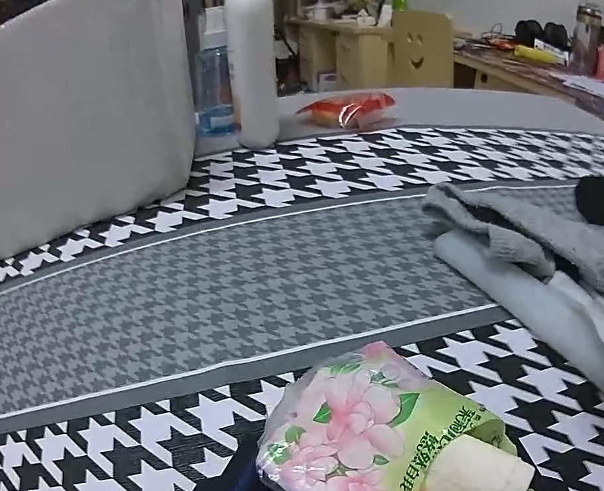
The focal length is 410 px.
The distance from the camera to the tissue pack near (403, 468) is 8.2 centimetres.
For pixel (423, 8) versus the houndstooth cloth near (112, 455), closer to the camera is the houndstooth cloth near (112, 455).
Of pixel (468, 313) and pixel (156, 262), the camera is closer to pixel (468, 313).
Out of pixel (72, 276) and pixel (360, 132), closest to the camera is pixel (72, 276).
